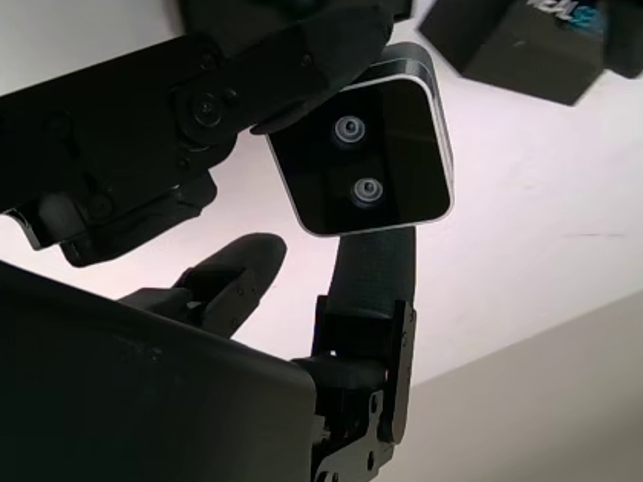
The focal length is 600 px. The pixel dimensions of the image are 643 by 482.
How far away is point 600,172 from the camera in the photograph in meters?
0.422

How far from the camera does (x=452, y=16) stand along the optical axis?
268mm

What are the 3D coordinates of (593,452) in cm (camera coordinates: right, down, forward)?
(26.0, 20.2, 60.5)

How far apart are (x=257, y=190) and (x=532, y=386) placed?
45.0 cm

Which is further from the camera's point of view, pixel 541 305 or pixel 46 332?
pixel 541 305

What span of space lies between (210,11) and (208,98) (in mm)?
129

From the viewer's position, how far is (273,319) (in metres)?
0.408

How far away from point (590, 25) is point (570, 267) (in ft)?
0.923

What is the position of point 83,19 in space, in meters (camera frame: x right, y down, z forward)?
(-0.087, -0.081, 0.211)

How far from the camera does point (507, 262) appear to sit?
1.533ft

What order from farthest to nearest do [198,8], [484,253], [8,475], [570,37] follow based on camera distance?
1. [484,253]
2. [570,37]
3. [198,8]
4. [8,475]

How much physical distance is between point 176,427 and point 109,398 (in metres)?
0.010

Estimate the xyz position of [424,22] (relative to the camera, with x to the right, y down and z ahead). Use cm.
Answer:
(4.7, -10.1, 27.7)

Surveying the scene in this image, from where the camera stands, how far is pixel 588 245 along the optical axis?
19.59 inches

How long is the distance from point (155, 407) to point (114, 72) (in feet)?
0.146

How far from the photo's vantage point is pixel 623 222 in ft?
1.607

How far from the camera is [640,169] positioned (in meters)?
0.440

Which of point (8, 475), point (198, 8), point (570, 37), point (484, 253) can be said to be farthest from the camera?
point (484, 253)

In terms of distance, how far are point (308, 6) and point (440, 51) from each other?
86 mm

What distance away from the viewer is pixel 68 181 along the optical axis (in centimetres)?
7.6

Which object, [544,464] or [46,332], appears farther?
[544,464]

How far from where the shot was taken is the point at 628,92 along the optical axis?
0.370m
